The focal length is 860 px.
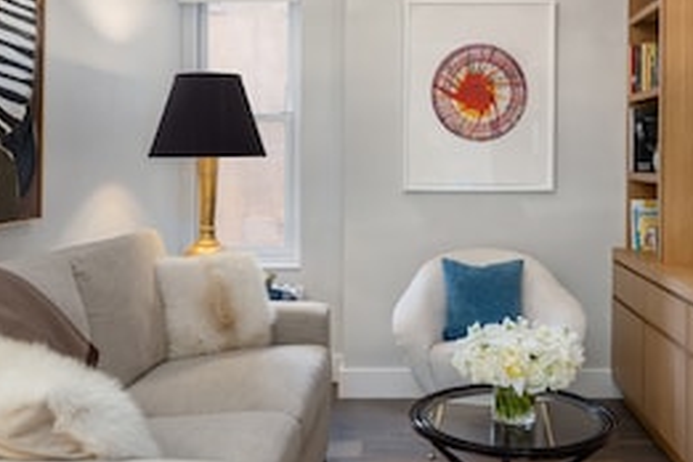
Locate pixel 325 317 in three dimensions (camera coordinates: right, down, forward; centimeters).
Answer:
(-7, 35, 374)

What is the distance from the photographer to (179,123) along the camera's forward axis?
153 inches

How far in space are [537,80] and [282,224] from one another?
1.65m

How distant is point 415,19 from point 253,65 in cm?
99

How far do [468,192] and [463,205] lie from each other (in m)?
0.08

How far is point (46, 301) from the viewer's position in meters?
2.49

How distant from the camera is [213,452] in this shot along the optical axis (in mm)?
2456

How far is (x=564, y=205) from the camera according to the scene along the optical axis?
459cm

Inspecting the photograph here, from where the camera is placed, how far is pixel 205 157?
3.96 m

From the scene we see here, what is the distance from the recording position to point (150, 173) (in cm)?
457

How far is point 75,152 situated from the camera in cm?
364

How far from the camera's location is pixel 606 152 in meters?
4.54

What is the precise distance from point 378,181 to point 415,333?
0.96 metres

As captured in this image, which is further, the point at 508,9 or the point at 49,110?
the point at 508,9

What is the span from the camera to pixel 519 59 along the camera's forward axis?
4.54 metres

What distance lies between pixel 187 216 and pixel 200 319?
163 cm

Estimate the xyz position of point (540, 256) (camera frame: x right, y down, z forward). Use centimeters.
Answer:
(106, 13, 462)

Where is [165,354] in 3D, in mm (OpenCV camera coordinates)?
(-683, 464, 3549)

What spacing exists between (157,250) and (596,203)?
230 centimetres

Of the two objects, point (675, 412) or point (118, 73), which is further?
point (118, 73)
